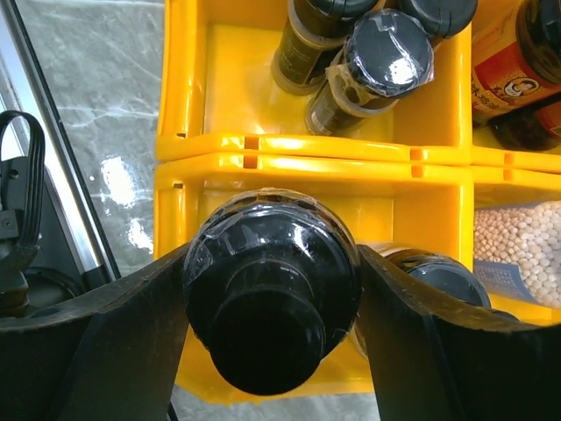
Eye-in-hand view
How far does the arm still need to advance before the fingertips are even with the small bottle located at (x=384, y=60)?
2.6 inches
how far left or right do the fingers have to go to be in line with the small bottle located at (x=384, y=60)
1.9 inches right
